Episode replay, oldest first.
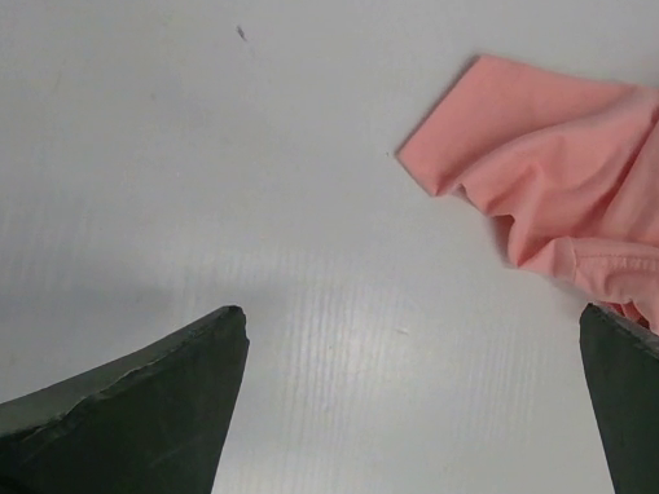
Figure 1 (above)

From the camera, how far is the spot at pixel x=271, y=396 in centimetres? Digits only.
25.9

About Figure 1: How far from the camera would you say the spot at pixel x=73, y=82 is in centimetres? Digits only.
24.3

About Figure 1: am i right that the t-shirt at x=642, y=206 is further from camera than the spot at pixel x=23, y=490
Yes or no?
Yes.

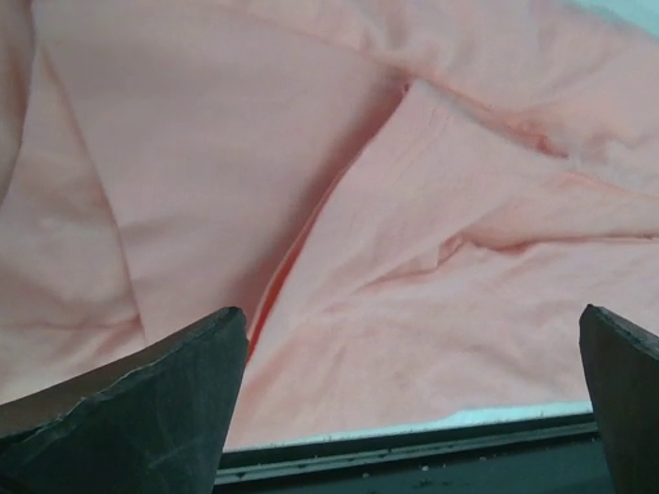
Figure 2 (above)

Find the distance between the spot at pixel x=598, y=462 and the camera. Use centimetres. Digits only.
40.1

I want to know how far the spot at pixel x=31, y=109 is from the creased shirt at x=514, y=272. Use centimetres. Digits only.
24.1

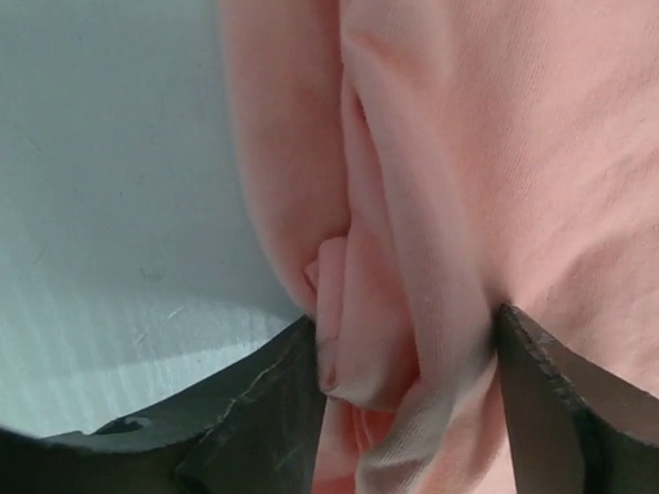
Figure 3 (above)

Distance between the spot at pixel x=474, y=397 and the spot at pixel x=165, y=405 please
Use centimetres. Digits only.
8.6

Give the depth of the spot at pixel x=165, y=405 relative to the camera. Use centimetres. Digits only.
8.8

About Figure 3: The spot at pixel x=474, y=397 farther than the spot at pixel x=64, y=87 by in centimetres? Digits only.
3.1

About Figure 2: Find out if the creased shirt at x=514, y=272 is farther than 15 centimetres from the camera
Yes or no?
Yes.

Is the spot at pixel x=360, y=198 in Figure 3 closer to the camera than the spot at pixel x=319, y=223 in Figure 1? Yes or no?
Yes.

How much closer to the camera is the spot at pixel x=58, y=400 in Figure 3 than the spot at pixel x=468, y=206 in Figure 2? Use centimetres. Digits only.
14.1

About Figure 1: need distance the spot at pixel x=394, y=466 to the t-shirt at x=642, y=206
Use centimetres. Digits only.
19.9

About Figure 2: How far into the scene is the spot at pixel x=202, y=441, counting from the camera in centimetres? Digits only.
12.2

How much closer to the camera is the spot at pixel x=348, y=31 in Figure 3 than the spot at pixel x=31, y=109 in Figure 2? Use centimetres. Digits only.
10.4

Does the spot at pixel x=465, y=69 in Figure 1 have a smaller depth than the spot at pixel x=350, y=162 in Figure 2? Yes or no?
No.

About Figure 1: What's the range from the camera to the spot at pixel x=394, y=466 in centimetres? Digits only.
27.6

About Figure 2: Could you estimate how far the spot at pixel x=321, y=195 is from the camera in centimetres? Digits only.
26.0

